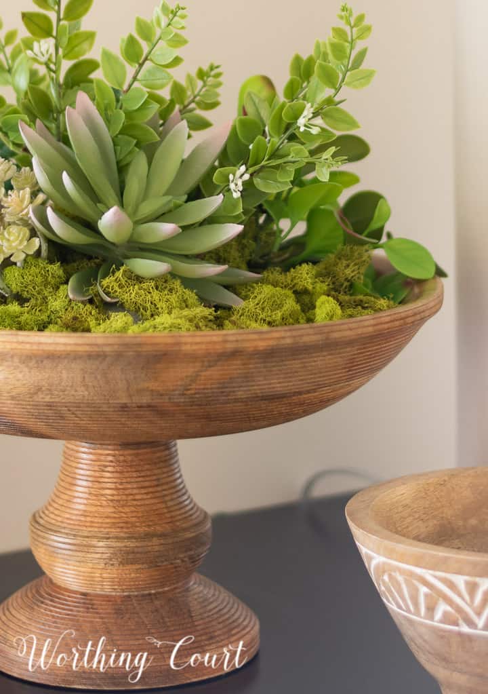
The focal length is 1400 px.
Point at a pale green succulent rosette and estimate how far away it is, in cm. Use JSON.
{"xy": [131, 204], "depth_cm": 74.3}
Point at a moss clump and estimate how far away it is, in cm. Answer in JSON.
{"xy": [149, 294], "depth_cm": 74.2}
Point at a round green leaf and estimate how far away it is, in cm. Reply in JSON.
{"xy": [410, 258], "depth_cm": 83.8}
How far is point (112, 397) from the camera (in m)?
0.67
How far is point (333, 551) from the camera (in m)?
0.99
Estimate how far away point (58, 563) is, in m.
0.79
